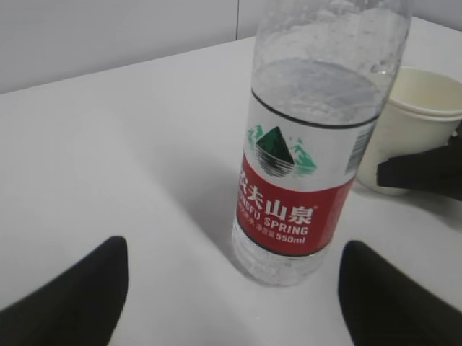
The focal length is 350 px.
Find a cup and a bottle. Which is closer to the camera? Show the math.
Cup: at (417, 122), depth ≈ 25.6 cm
Bottle: at (328, 57), depth ≈ 13.6 cm
Compare the depths: 13.6 < 25.6
Closer to the camera: bottle
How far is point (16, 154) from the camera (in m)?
0.30
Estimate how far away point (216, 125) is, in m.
0.36
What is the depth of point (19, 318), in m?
0.07
